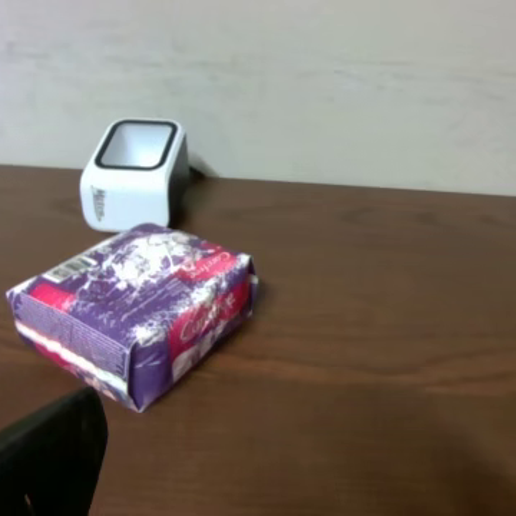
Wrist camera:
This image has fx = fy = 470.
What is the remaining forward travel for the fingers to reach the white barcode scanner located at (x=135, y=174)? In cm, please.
About 37.3 cm

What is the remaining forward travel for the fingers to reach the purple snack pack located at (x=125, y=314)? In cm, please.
About 16.9 cm

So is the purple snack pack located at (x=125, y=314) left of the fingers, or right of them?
Left

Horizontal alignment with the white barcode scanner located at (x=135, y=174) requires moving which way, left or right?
Left

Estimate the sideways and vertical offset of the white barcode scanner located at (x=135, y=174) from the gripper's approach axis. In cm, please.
19.3 cm left, 4.4 cm down

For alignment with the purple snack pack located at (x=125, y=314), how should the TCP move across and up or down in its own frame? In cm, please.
12.5 cm left, 7.8 cm down

